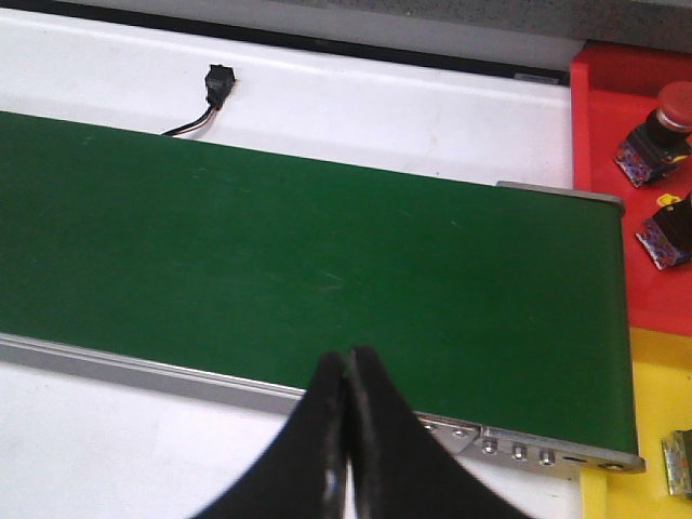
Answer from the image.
Horizontally speaking, is the red cap right of the tool tip? (yes/no)
Answer: Yes.
Are my fingertips within 600 millimetres of the red tray seen at (619, 80)? (yes/no)
Answer: Yes.
If the hand keeps moving straight where it points, how far until the fingertips are level with the red cap? Tell me briefly.
Answer: About 278 millimetres, forward only.
Is the target, the yellow tray seen at (662, 356), left or right of where the fingers are? Tell me briefly.
Answer: From what I can see, right.
